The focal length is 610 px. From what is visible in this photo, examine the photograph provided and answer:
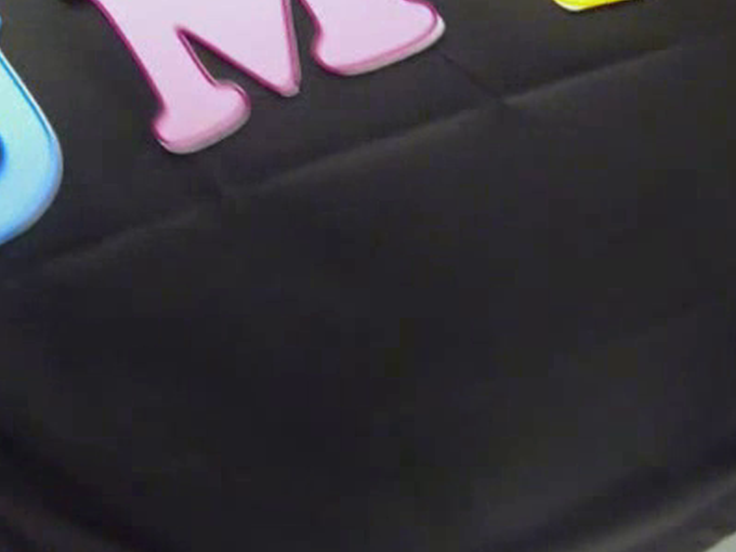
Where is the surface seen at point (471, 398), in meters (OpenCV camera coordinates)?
(0.150, 0.173, 0.787)

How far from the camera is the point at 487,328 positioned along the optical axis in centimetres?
74.0

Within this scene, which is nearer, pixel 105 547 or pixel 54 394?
pixel 54 394

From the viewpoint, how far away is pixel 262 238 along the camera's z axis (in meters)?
0.68

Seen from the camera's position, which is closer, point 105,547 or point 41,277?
point 41,277

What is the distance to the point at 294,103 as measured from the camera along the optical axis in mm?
617

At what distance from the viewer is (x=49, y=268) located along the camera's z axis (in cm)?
67.6

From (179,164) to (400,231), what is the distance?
263mm

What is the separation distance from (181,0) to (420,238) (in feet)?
1.28

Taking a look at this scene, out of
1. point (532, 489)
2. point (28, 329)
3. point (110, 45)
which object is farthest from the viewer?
point (532, 489)

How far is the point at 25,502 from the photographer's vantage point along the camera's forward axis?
85.6cm

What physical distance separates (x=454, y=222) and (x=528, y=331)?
18.9 cm

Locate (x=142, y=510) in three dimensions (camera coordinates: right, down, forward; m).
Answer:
(-0.344, 0.445, 0.871)

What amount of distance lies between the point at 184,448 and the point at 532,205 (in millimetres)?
609

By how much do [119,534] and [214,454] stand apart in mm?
319

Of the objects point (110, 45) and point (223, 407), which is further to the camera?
point (223, 407)

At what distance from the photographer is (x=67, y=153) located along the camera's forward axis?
621 mm

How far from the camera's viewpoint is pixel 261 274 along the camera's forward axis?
2.278ft

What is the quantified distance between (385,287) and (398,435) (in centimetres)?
24.9

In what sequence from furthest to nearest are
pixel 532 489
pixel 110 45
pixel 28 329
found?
pixel 532 489
pixel 28 329
pixel 110 45

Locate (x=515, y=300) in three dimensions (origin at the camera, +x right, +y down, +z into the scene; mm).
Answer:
(189, 28, 726)

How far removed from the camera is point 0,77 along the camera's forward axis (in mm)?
583

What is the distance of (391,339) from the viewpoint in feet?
2.42
